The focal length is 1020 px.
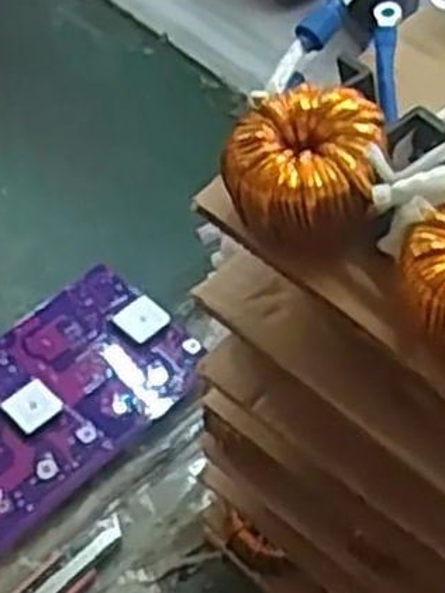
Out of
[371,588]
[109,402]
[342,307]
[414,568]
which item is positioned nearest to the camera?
[342,307]

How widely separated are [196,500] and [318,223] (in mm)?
362

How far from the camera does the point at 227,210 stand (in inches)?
16.07

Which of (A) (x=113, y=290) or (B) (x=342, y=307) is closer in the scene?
(B) (x=342, y=307)

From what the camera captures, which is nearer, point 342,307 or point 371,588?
point 342,307

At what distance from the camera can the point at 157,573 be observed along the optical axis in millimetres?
663

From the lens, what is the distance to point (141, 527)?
68.5cm

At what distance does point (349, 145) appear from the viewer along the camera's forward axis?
14.57 inches

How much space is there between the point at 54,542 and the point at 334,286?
36.6 cm

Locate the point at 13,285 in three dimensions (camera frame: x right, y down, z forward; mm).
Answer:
(-158, -9, 794)

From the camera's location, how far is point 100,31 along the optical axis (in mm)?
997

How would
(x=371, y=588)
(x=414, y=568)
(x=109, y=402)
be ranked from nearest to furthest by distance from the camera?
(x=414, y=568)
(x=371, y=588)
(x=109, y=402)

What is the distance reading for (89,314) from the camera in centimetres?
75.2

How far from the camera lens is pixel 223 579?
0.666m

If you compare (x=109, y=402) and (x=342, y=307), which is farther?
(x=109, y=402)

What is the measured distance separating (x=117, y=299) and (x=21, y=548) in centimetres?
19.0

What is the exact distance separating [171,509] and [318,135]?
378mm

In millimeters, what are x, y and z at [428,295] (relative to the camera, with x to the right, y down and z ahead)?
(70, 0, 341)

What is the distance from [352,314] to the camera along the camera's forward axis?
1.251ft

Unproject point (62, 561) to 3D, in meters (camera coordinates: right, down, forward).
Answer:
(-0.100, 0.167, 0.661)

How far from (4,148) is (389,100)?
0.541 meters

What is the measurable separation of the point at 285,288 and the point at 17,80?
1.925 ft

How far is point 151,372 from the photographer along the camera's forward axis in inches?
28.55
